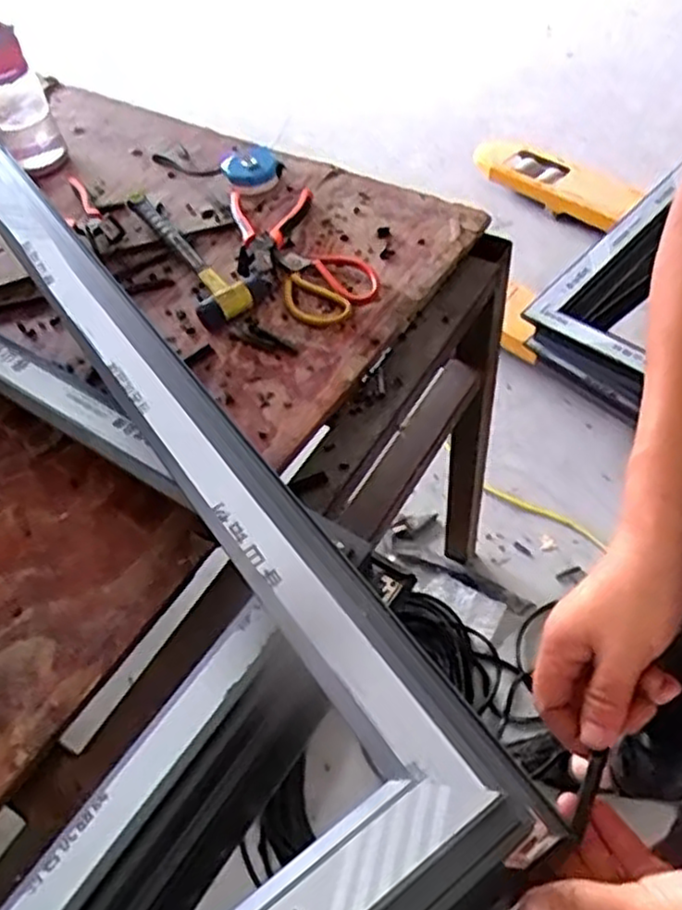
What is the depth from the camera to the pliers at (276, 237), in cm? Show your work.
Edge pixels: (239, 194), (239, 274)
Actual size across the line of sight: about 9.5 cm
Size in pixels = 274 - 194 = 80 px
Focal length: about 730 px
Depth = focal length * actual size / size in pixels = 730 * 9.5 / 80 = 86.7 cm
